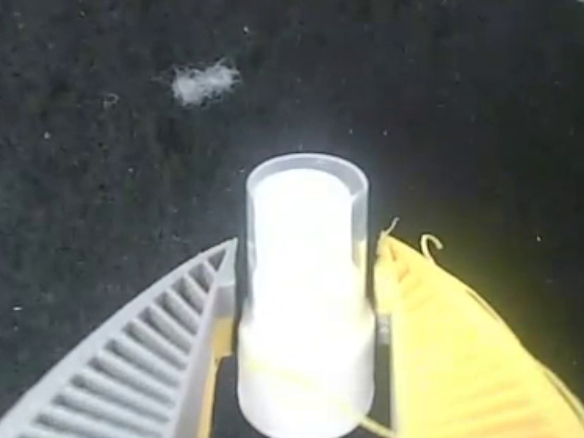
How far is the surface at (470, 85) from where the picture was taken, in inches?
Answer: Depth: 5.6 inches.
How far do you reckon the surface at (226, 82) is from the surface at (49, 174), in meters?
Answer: It comes to 0.040 meters.
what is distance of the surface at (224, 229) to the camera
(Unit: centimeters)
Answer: 14.7 centimeters or so.
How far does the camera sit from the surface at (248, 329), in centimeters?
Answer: I'd say 12.0 centimeters.
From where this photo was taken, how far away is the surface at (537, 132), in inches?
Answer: It's about 5.6 inches away.
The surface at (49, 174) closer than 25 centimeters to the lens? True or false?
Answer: True.
